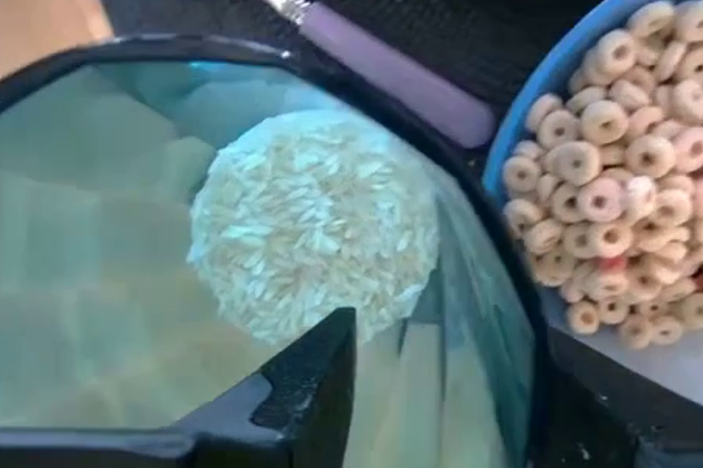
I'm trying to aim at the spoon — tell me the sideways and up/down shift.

That's 2 cm to the right and 3 cm up.

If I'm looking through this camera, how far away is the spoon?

It's roughly 20 cm from the lens.

